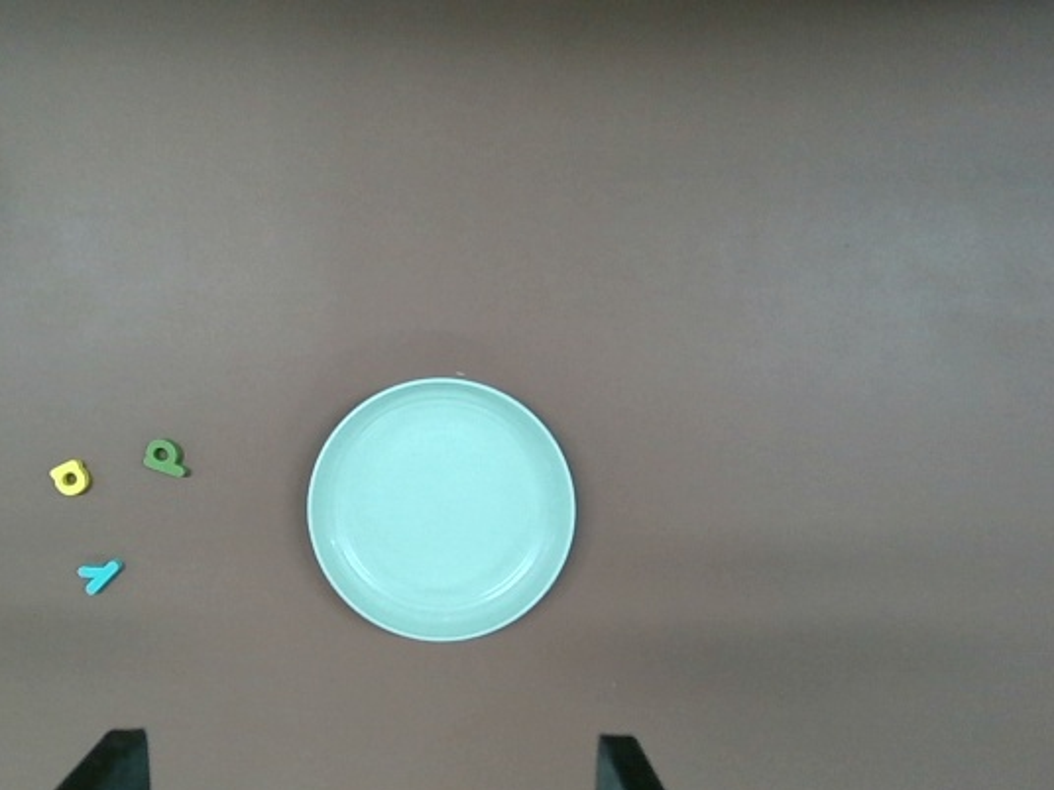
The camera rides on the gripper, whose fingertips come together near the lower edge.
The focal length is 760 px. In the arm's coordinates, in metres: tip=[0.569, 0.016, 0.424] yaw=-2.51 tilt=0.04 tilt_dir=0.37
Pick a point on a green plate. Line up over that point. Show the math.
Green plate: pixel (439, 500)
Going straight down, the gripper lands at: (430, 494)
Offset right in the picture ≈ 0.007 m
Offset up in the picture ≈ -0.004 m
Picture right, in the arm's axes = (cos(yaw), sin(yaw)) = (cos(-2.51), sin(-2.51)) = (-0.807, -0.590)
Picture up, in the arm's axes = (-sin(yaw), cos(yaw)) = (0.590, -0.807)
Move = offset right * picture right + offset up * picture up = 0.007 * (-0.807, -0.590) + (-0.004) * (0.590, -0.807) = (-0.008, -0.001) m
New position = tip + move = (0.569, 0.016) + (-0.008, -0.001) = (0.561, 0.015) m
Distance to move = sqrt((-0.008)^2 + (-0.001)^2) = 0.008 m
Already lined up (within 0.02 m)? 0.008 < 0.02, so yes
